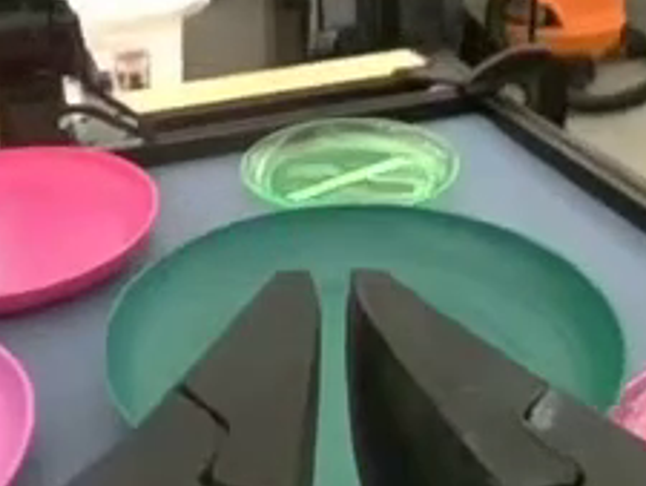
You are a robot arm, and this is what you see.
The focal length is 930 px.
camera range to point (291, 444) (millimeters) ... 67
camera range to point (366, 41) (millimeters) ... 2718
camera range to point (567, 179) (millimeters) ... 646
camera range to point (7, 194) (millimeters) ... 610
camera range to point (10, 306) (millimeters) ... 503
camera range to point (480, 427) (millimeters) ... 71
